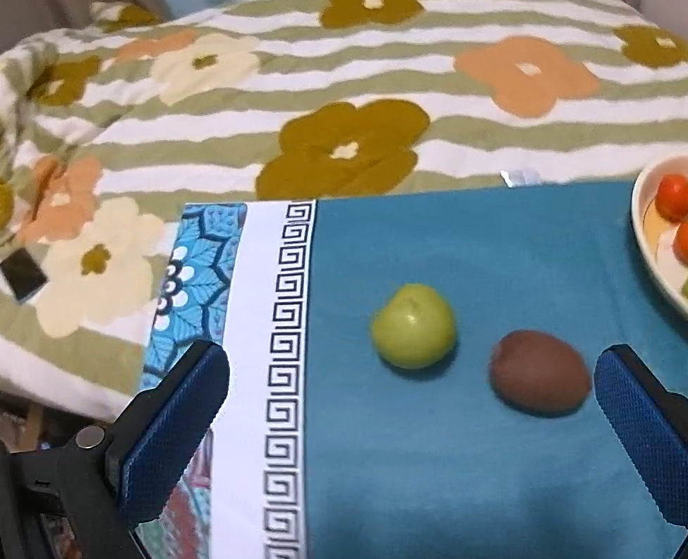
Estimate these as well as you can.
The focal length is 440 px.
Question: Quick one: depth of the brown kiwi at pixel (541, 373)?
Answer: 230 mm

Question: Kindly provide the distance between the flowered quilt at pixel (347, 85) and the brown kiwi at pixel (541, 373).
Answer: 681 mm

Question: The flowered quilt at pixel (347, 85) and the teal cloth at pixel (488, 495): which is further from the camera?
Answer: The flowered quilt

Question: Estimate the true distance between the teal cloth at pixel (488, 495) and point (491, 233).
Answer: 199 mm

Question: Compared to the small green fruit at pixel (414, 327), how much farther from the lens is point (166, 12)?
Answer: 1021 mm

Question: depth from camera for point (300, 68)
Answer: 832 mm

